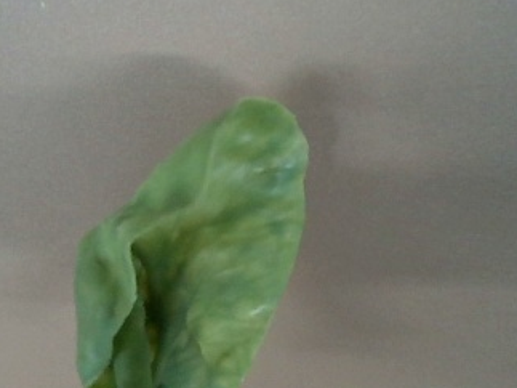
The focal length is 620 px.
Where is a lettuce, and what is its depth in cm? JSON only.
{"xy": [197, 263], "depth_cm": 15.2}
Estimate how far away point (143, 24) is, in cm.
19.4
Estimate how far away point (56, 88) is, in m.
0.210
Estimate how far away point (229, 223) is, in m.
0.153
